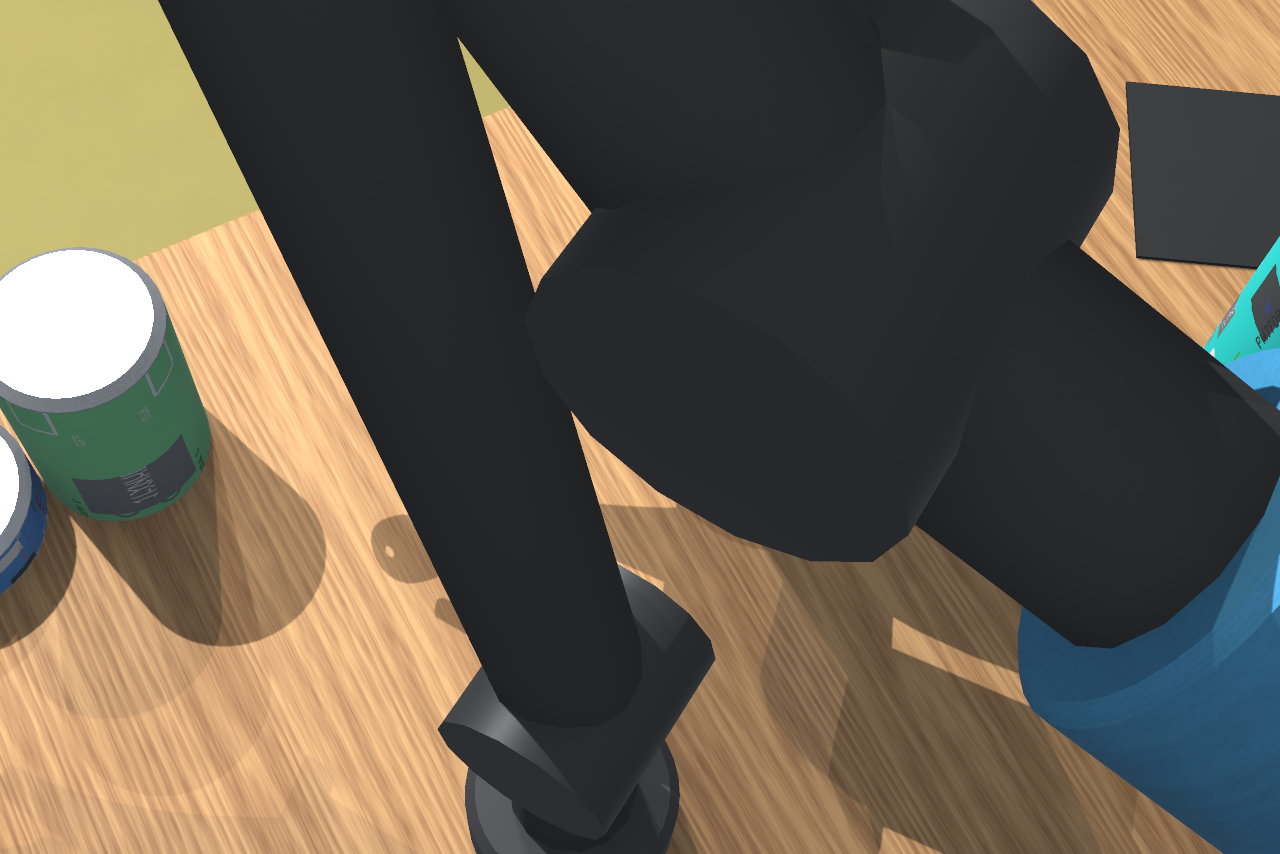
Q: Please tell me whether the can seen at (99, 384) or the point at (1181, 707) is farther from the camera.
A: I think the can seen at (99, 384).
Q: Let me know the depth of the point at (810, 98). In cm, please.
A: Close to 23.0 cm.
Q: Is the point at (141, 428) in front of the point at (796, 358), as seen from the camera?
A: no
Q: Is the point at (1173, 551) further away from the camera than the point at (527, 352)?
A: no
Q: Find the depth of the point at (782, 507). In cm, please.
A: Roughly 25.8 cm from the viewpoint.
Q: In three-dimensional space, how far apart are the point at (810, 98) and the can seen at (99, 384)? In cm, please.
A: ~48.6 cm
